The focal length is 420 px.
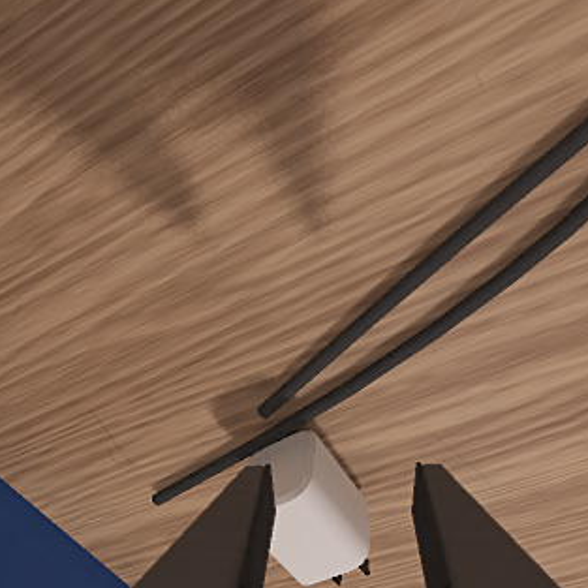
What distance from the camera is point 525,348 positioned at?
0.436 ft

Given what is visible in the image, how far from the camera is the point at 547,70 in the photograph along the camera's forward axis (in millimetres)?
110

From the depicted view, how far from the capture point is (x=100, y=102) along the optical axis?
0.418 feet

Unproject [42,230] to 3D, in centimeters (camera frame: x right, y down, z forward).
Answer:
(-7.3, -1.5, 14.1)

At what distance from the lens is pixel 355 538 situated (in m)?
0.132

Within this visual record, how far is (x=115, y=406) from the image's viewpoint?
0.526 ft

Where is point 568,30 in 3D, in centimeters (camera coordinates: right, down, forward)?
(6.7, -6.0, 10.7)

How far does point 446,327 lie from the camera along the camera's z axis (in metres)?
0.129

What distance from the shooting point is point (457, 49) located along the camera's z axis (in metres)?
0.112

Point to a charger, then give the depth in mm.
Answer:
(314, 511), 125 mm

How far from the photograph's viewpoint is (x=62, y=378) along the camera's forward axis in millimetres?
159
